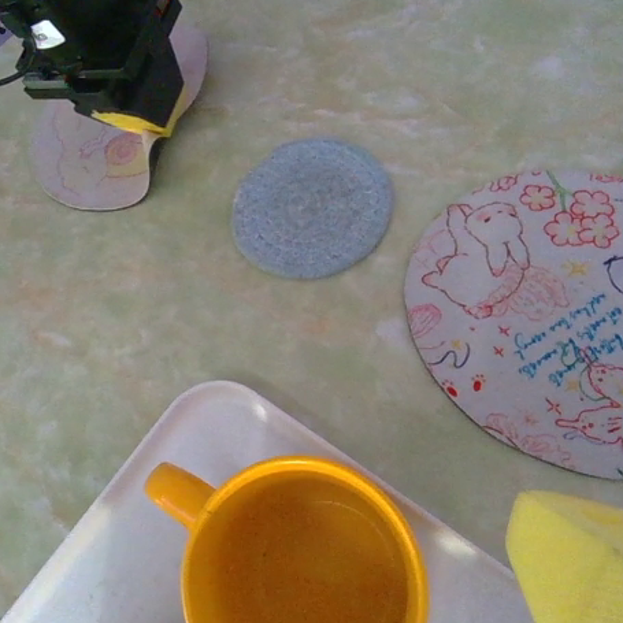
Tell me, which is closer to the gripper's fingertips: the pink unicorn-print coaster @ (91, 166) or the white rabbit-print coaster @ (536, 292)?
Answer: the white rabbit-print coaster
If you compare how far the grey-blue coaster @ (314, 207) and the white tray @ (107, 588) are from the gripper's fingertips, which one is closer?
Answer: the white tray
